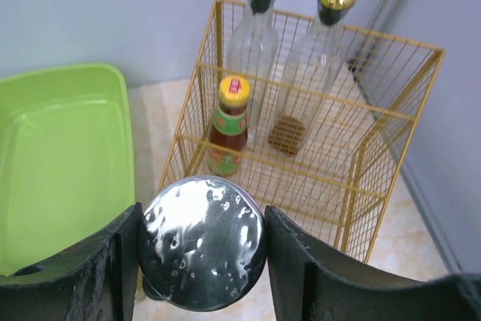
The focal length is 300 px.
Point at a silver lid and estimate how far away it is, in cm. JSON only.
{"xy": [201, 254], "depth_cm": 12.2}
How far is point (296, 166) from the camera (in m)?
0.517
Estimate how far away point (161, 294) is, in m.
0.121
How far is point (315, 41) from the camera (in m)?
0.308
